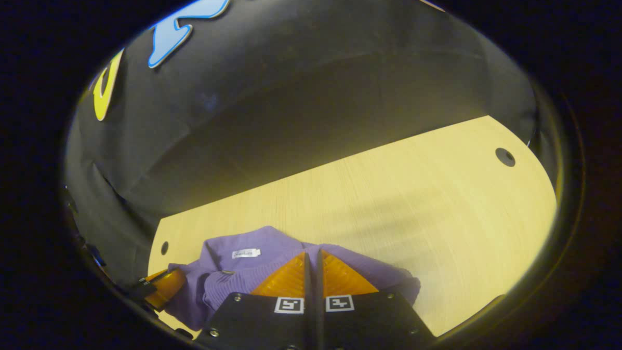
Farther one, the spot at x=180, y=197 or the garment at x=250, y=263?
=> The spot at x=180, y=197 is further.
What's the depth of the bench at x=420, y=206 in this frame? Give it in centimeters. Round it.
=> Somewhere near 19 cm.
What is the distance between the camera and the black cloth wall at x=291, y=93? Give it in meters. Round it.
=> Its depth is about 0.21 m.
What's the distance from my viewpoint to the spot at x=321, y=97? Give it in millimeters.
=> 224 mm or so.
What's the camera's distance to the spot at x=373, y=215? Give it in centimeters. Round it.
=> The spot at x=373, y=215 sits about 21 cm away.
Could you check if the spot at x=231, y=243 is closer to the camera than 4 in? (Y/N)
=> N
